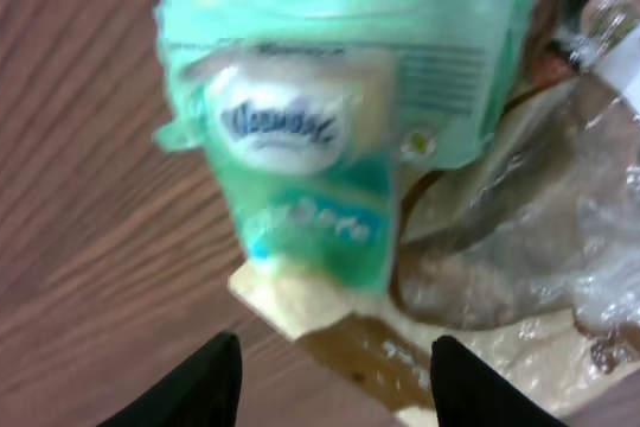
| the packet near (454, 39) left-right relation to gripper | right |
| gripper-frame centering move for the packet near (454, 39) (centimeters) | right: 3.0, up: 7.0 |
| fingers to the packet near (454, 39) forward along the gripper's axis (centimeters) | 3.8 |
